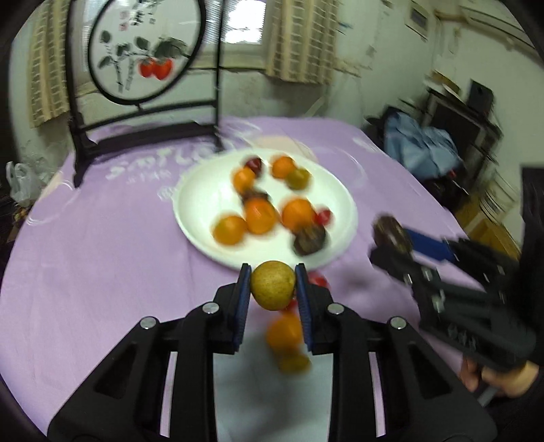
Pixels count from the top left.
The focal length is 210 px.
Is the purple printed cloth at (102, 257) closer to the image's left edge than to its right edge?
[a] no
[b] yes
b
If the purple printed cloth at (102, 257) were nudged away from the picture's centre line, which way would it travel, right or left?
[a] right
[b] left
b
